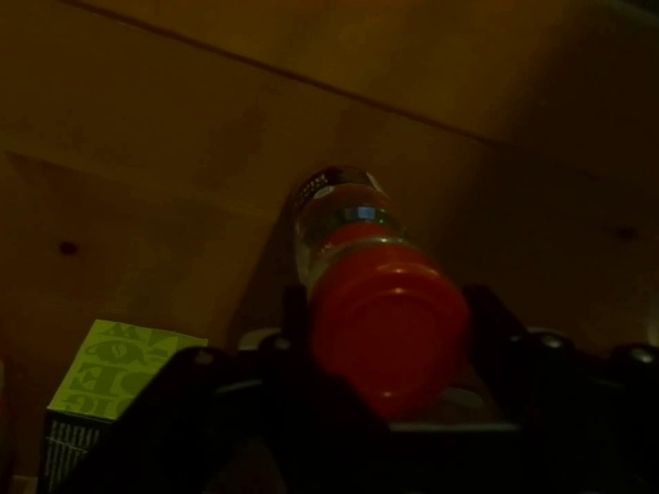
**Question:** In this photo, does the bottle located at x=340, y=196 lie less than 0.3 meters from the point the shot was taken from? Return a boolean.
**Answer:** true

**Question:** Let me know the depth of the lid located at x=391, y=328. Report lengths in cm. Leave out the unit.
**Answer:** 15.1

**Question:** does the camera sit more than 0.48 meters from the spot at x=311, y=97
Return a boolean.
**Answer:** false

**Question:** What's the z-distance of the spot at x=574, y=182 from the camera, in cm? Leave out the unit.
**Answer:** 30.0

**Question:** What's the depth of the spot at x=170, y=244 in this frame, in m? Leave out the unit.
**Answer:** 0.281

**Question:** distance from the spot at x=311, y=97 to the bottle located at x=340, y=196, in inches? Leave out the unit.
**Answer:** 2.7

